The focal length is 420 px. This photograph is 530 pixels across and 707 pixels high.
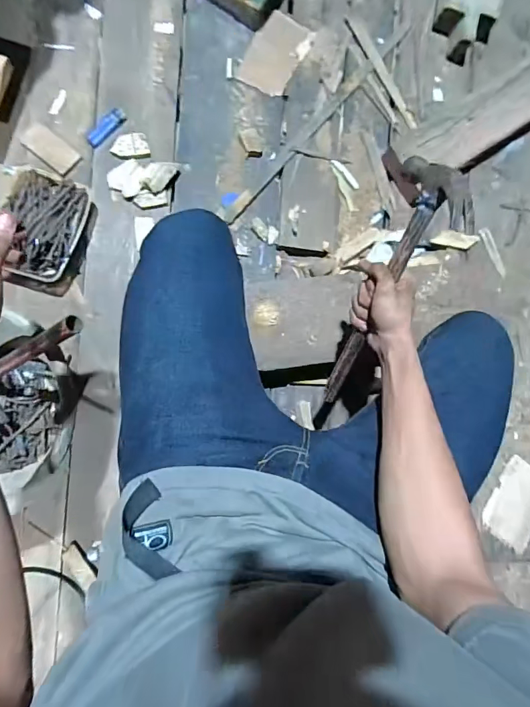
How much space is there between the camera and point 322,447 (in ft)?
1.59

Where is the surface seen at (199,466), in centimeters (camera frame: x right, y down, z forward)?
(-7.0, 12.1, 45.1)

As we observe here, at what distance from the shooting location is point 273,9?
79.6 centimetres

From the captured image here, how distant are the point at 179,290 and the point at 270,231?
1.057ft

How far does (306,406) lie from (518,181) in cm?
63.3

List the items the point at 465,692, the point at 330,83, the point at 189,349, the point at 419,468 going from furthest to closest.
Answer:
the point at 330,83, the point at 189,349, the point at 419,468, the point at 465,692

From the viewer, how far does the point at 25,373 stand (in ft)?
2.22

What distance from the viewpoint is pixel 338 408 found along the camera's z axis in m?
0.76

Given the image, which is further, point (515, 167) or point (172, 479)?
point (515, 167)

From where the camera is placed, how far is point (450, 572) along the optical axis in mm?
366

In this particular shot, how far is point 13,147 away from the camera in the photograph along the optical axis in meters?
0.71

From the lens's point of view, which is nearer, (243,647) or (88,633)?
(243,647)

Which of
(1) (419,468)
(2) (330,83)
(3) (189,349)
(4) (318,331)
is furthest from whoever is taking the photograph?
(2) (330,83)

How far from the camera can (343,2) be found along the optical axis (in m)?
0.83

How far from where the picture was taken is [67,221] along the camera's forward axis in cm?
67.3

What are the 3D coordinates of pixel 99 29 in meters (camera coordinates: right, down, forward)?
(-0.292, -0.572, 0.748)

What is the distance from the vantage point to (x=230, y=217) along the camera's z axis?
754 millimetres

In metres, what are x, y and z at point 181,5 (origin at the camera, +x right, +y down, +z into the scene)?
(-0.152, -0.633, 0.772)

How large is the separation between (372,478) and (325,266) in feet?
1.41

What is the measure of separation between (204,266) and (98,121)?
1.345 ft

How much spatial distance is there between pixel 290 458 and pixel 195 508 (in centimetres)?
11.3

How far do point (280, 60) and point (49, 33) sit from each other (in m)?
0.41

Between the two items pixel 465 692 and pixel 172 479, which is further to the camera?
pixel 172 479
